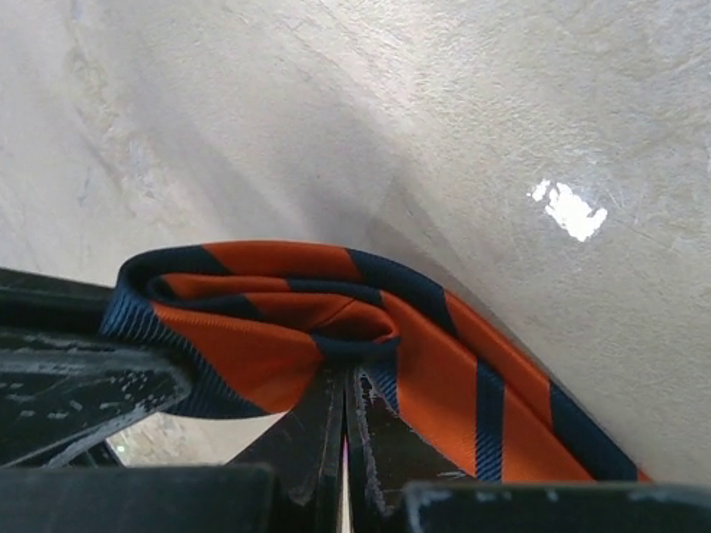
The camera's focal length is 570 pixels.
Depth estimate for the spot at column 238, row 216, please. 20.6 cm
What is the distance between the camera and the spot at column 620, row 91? 11.9 cm
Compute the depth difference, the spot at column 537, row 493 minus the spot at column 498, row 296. -11.4 cm
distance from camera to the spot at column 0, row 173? 34.1 cm
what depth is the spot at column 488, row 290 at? 14.8 cm
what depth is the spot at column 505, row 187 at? 13.9 cm
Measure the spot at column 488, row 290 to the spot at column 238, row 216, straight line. 9.9 cm
